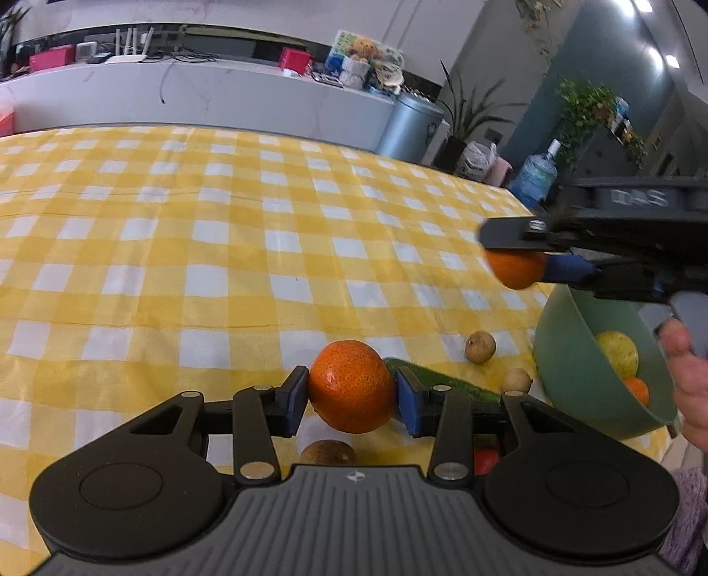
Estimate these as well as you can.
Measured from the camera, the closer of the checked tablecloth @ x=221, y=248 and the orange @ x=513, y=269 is the orange.
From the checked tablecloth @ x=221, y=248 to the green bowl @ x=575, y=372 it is 29.5 cm.
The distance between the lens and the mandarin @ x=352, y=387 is 12.5 cm.
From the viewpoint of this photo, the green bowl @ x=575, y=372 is 21.3 cm away.
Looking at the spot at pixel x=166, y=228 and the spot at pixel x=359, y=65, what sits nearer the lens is the spot at pixel x=166, y=228.
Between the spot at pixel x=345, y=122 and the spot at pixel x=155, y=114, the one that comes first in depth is the spot at pixel x=155, y=114.
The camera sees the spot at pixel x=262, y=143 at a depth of 39.6 cm.
